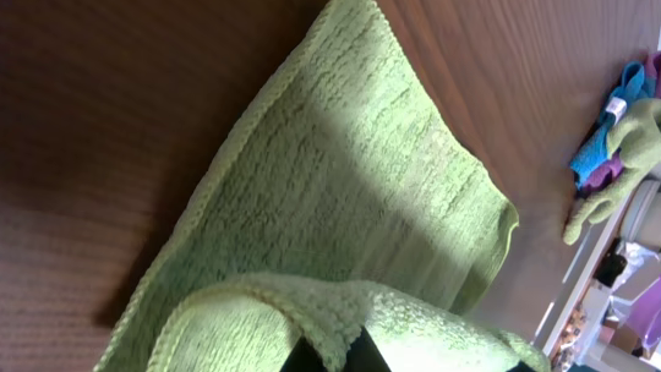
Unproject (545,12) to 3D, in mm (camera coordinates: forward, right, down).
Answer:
(261, 140, -113)

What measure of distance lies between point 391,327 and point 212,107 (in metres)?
0.091

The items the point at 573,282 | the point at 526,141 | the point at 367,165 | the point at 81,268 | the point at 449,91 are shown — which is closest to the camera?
the point at 81,268

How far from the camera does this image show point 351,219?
18.5cm

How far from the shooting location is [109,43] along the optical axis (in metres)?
0.094

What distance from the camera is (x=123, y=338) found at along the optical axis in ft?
0.397

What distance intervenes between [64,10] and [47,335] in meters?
0.085

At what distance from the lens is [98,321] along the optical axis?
11.8 centimetres

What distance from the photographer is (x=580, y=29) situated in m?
0.322

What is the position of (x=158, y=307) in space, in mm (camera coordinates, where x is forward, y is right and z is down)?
(126, -55, 39)

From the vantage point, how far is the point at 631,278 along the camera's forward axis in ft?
3.512

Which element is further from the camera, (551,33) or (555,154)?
(555,154)

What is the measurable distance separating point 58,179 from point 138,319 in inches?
2.01

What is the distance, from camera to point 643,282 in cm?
105.1

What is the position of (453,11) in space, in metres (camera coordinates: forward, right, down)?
(0.188, 0.058, -0.082)

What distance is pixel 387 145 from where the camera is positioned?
0.184 m

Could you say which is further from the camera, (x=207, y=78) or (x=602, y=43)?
(x=602, y=43)

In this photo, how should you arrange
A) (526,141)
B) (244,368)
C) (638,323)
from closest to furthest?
(244,368) → (526,141) → (638,323)

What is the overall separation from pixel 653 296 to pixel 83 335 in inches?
68.89

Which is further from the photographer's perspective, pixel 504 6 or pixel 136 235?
pixel 504 6

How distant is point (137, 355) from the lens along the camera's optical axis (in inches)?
4.95

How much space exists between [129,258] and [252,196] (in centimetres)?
4.3
